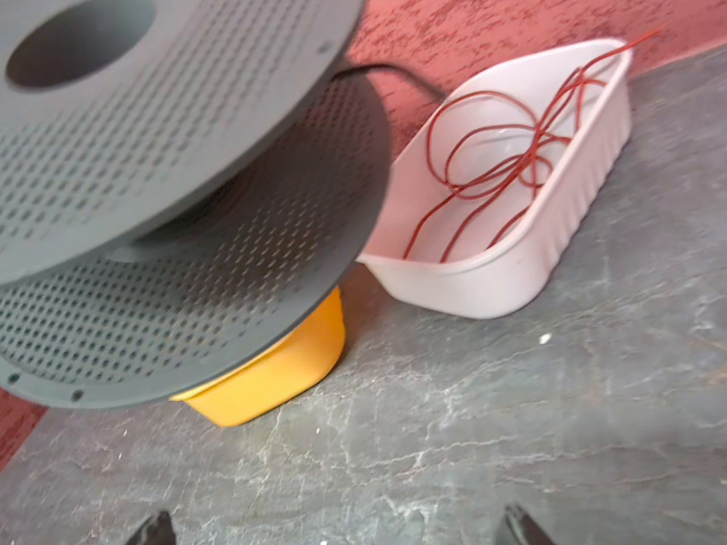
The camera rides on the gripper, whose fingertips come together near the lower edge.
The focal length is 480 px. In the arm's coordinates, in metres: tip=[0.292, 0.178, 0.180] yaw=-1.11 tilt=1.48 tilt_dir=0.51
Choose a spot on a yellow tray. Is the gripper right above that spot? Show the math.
Yellow tray: at (297, 362)
Spot straight below the gripper: below the image
Offset right in the image ≈ -0.107 m
Offset up in the image ≈ 0.219 m
Image right, in the arm's axes = (cos(yaw), sin(yaw)) = (cos(-1.11), sin(-1.11)) = (0.445, -0.896)
Image up, in the arm's axes = (-sin(yaw), cos(yaw)) = (0.896, 0.445)
Move = offset right · image right + offset up · image up = -0.107 · (0.445, -0.896) + 0.219 · (0.896, 0.445) = (0.149, 0.193) m
New position = tip + move = (0.292, 0.178) + (0.149, 0.193) = (0.441, 0.371) m
Distance to move = √(0.149² + 0.193²) = 0.244 m
Lined up (within 0.02 m)? 0.244 ≥ 0.02, so no
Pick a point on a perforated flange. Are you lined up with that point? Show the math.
Perforated flange: at (99, 82)
Spot straight below the gripper: below the image
Offset right in the image ≈ -0.020 m
Offset up in the image ≈ 0.093 m
Image right, in the arm's axes = (cos(yaw), sin(yaw)) = (cos(-1.11), sin(-1.11)) = (0.445, -0.896)
Image up, in the arm's axes = (-sin(yaw), cos(yaw)) = (0.896, 0.445)
Move = offset right · image right + offset up · image up = -0.020 · (0.445, -0.896) + 0.093 · (0.896, 0.445) = (0.074, 0.059) m
New position = tip + move = (0.292, 0.178) + (0.074, 0.059) = (0.366, 0.237) m
Distance to move = √(0.074² + 0.059²) = 0.095 m
Lined up (within 0.02 m)? 0.095 ≥ 0.02, so no
